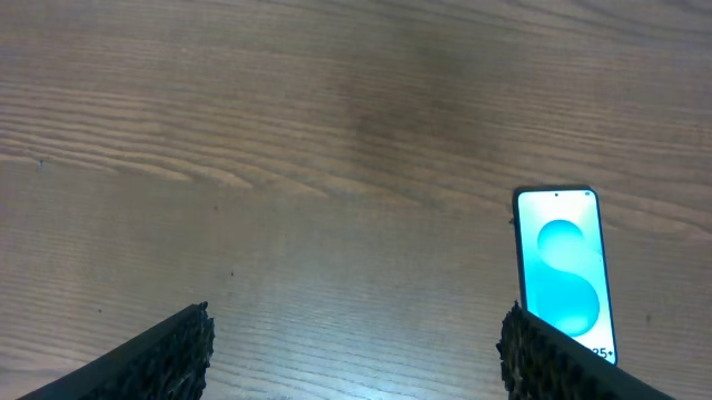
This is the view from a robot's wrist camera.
**Question:** How far must you still advance to be level with the phone at pixel x=564, y=290?
**Answer:** Approximately 179 mm

**Question:** So is the phone at pixel x=564, y=290 left of the fingers, or right of them?
**Answer:** Right

